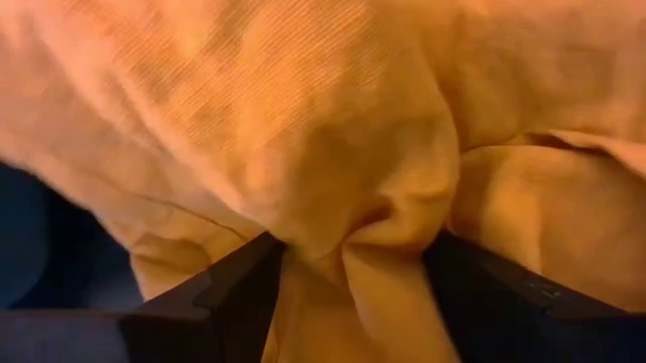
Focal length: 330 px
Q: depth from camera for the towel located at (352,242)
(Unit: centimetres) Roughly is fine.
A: 9
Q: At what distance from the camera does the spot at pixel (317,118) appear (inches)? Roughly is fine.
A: 3
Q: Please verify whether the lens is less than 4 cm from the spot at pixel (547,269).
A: No.
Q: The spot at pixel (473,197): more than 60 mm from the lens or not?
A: Yes.
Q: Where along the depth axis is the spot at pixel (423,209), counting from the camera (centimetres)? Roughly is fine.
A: 8
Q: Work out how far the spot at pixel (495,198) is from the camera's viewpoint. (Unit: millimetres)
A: 85
